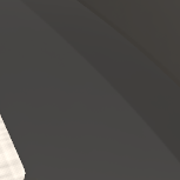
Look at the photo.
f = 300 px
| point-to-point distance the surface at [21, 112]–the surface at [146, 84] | 14 cm |
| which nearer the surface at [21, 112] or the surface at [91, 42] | the surface at [21, 112] |
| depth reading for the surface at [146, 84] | 32 cm |
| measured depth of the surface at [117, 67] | 33 cm |
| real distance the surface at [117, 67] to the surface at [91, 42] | 5 cm |
